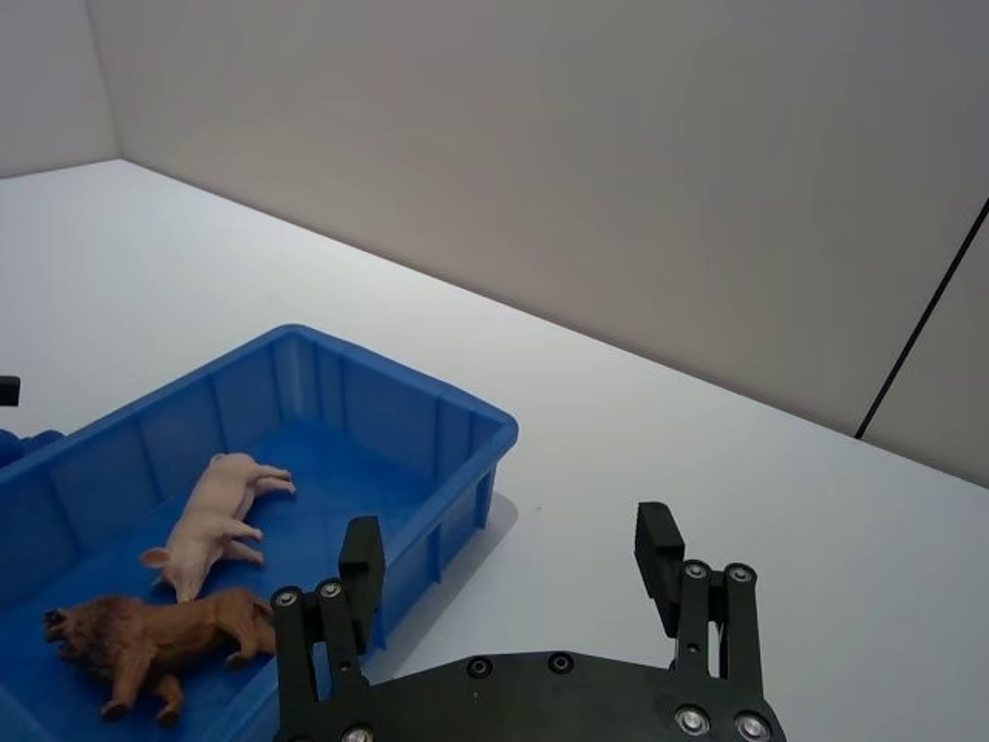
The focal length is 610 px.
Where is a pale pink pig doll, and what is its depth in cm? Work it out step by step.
Pixel: (224, 493)
Edge pixels: (176, 593), (269, 466)
Size in pixels = √((269 − 176)² + (593 − 466)²) = 157 px
Real size ≈ 8.3 cm
Distance from the camera = focal length × real size ÷ size in pixels = 610 × 8.3 ÷ 157 = 32.2 cm
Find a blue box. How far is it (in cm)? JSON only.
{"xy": [379, 439], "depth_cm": 40.1}
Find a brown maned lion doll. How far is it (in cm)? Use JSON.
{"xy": [132, 642], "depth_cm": 25.2}
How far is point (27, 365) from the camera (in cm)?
45.7
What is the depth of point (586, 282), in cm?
55.9
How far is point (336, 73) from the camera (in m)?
0.60
